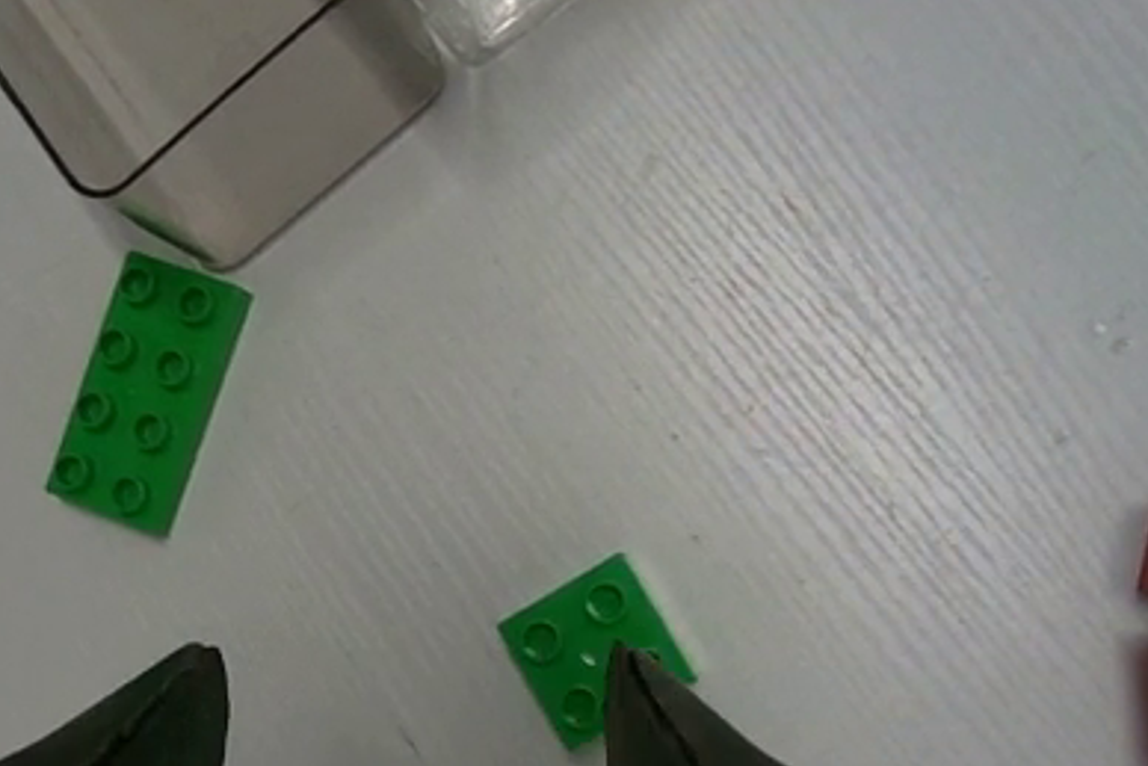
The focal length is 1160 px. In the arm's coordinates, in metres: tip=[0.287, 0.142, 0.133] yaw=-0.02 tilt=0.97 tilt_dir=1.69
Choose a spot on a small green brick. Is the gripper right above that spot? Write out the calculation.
Small green brick: at (176, 320)
Spot straight below the gripper: (529, 658)
Gap right in the picture ~ -0.088 m
Gap up in the picture ~ 0.080 m
Picture right, in the arm's axes = (cos(yaw), sin(yaw)) = (cos(-0.02), sin(-0.02)) = (1.000, -0.020)
Picture up, in the arm's axes = (-sin(yaw), cos(yaw)) = (0.020, 1.000)
Move = gap right * picture right + gap up * picture up = -0.088 * (1.000, -0.020) + 0.080 * (0.020, 1.000) = (-0.086, 0.082) m
New position = tip + move = (0.287, 0.142) + (-0.086, 0.082) = (0.201, 0.224) m
Distance to move = sqrt((-0.086)**2 + 0.082**2) = 0.119 m
Lined up (within 0.02 m)? 0.119 >= 0.02, so no
